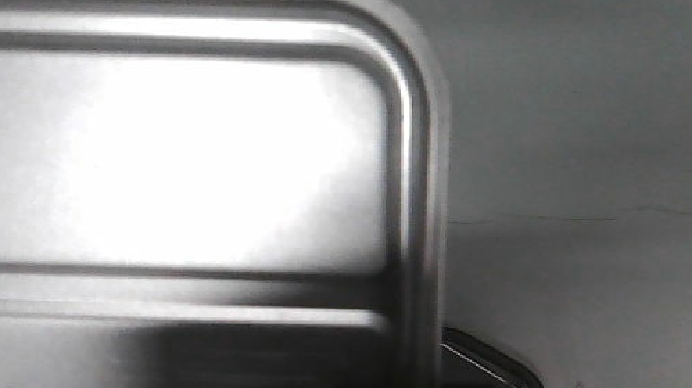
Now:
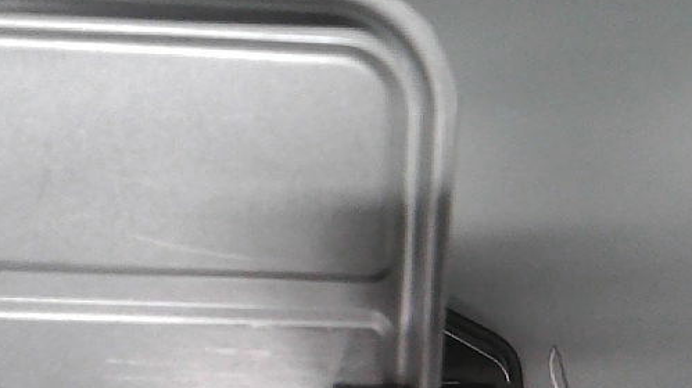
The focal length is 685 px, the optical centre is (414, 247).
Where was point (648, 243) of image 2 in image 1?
[676, 279]
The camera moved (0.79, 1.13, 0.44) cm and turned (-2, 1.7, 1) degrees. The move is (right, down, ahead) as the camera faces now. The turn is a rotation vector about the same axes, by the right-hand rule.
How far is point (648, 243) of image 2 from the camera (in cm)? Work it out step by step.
Same point in image 1: (676, 279)
Lens distortion: small
With the camera's turn undone = (676, 279) rotated by (2, -1.7, -1) degrees = (653, 251)
Shift in y = 251 - 243 = 8 px, too small to triangulate
Estimated depth ≈ 92.6 cm
